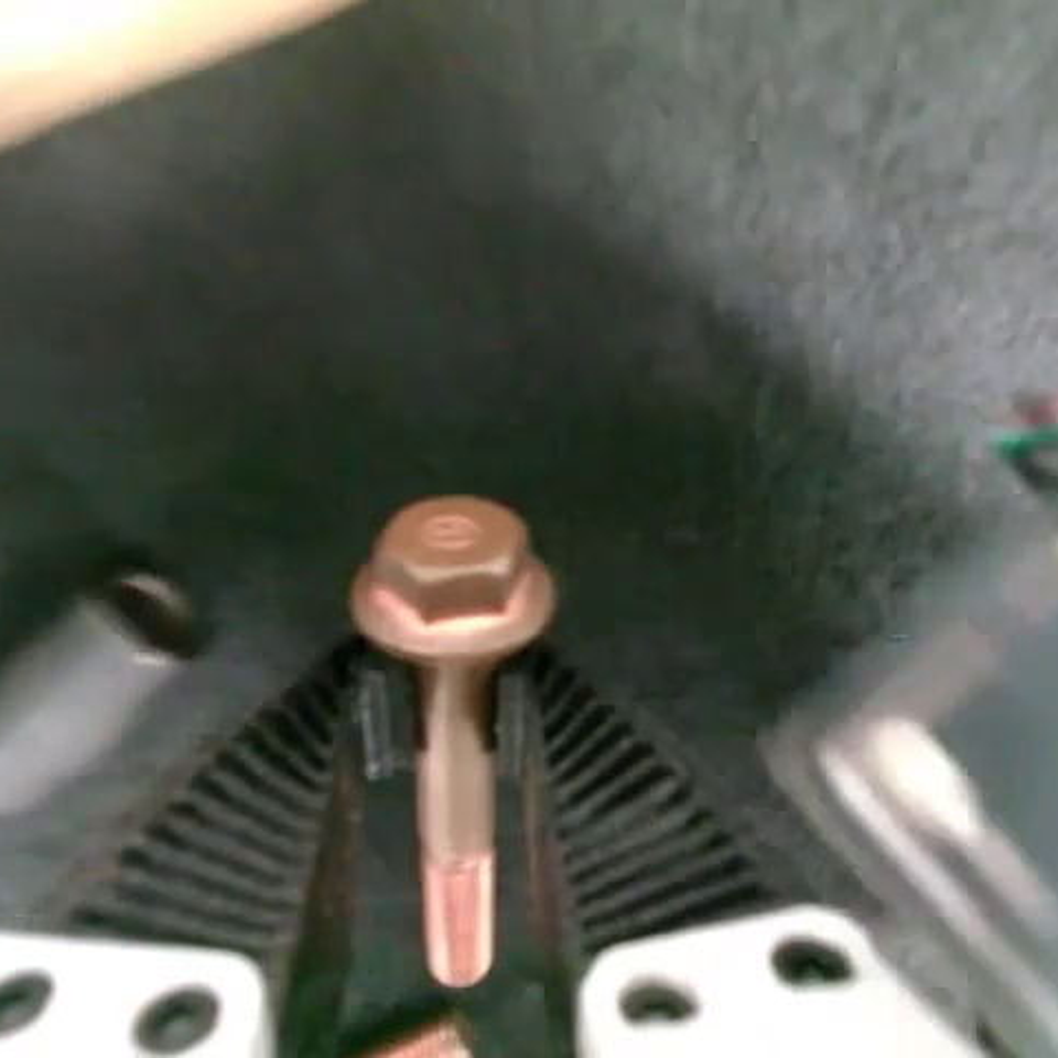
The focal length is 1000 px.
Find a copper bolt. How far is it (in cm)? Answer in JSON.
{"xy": [450, 583], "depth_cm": 10.9}
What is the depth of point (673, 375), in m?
0.130
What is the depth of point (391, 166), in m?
0.117
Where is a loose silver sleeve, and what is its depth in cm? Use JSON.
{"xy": [71, 691], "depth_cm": 14.1}
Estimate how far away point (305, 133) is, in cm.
11.3
